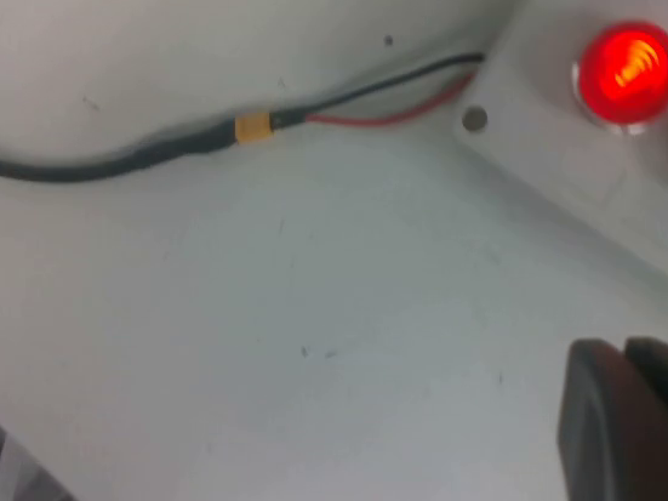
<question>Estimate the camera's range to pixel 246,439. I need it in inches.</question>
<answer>The photo places pixel 246,439 at a depth of 12.7in.</answer>
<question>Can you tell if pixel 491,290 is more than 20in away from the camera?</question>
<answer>no</answer>
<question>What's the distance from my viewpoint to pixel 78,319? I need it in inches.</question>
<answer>Looking through the camera, pixel 78,319 is about 13.3in away.</answer>
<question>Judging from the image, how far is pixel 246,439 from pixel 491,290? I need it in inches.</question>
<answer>The vector from pixel 246,439 to pixel 491,290 has a length of 4.9in.</answer>
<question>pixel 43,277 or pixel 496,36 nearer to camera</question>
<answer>Of the two, pixel 43,277 and pixel 496,36, the one nearest the camera is pixel 496,36.</answer>
